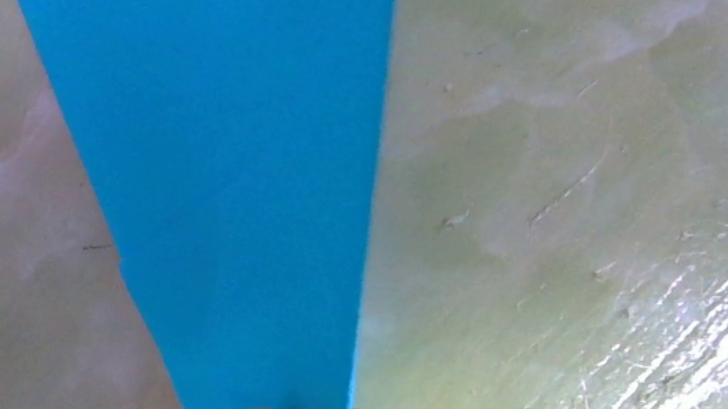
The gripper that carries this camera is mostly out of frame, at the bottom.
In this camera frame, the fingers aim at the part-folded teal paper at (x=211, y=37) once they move up.
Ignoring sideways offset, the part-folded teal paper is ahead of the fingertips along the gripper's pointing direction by 5 cm.
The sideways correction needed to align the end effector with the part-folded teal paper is 2 cm to the left.
